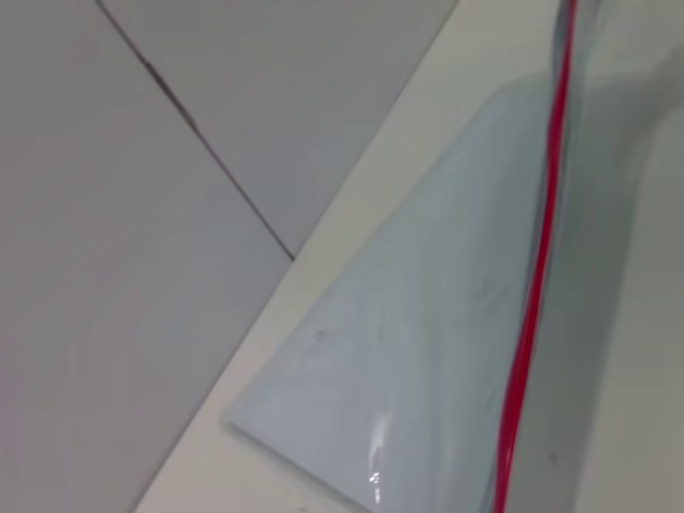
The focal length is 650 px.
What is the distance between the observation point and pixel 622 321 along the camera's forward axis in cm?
37.0

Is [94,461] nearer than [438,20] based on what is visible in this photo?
Yes

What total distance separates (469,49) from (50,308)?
0.393 m

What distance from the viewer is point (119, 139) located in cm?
37.5

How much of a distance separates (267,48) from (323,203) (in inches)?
4.78

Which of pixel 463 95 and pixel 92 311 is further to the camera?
pixel 463 95

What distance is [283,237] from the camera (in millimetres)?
479

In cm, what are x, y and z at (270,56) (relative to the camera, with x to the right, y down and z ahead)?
(-4.4, -14.1, 45.2)

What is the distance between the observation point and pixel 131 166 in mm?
383

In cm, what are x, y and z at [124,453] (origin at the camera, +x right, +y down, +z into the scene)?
(-12.8, 11.8, 40.0)

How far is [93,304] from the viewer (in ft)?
1.227

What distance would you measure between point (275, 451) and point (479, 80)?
0.327 metres

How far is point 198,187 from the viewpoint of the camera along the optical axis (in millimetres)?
418

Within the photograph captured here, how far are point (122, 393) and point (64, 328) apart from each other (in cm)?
5.7

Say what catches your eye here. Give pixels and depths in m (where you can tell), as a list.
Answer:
- pouch (395,354): 0.414 m
- zipper (534,290)

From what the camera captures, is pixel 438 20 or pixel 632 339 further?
pixel 438 20

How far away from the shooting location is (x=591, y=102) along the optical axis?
0.466 m

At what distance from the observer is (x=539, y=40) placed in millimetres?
520
